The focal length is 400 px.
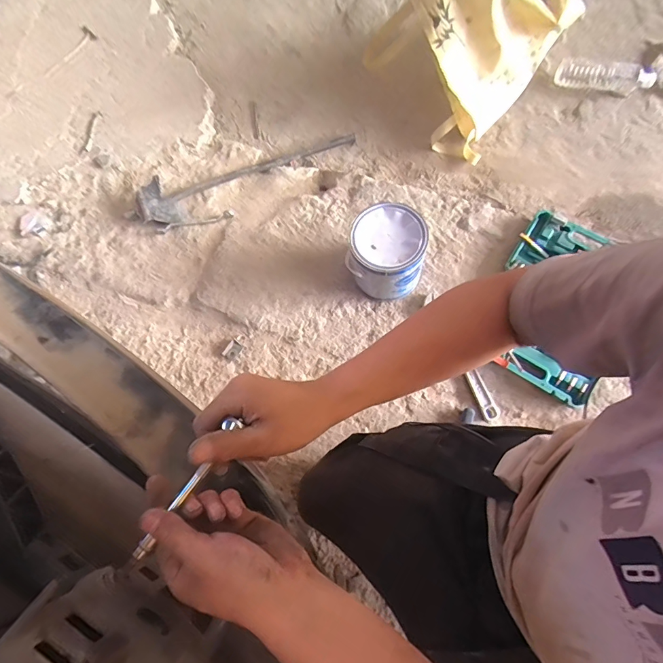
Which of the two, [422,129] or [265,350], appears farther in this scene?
[422,129]

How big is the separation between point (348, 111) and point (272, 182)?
0.296 meters

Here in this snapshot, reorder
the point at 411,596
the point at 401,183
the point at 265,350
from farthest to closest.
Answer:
the point at 401,183 > the point at 265,350 > the point at 411,596

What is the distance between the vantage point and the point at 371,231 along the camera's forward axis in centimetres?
79.6

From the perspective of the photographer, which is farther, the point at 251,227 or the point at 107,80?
the point at 107,80

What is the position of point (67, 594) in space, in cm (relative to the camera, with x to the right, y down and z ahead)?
(-18.1, 18.0, 27.4)

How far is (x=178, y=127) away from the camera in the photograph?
1.077 meters

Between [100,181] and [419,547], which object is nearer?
[419,547]

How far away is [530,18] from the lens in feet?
2.756

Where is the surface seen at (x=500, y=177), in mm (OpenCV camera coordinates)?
(430, -392, 1014)

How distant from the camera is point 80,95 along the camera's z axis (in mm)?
1125

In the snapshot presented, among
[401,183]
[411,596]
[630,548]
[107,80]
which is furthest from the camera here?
[107,80]

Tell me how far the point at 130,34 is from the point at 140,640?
1.477m

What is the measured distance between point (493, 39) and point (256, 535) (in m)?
1.037

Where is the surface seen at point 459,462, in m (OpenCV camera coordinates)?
(0.178, 0.182, 0.553)

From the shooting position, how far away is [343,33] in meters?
1.144

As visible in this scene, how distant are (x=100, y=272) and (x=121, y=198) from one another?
21.2cm

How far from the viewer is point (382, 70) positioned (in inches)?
41.27

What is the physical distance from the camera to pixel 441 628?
486mm

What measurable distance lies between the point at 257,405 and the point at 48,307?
0.297 m

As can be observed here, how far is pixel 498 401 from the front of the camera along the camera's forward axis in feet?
2.758

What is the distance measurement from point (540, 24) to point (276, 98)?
2.163 ft

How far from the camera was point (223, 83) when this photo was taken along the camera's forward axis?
114.2cm
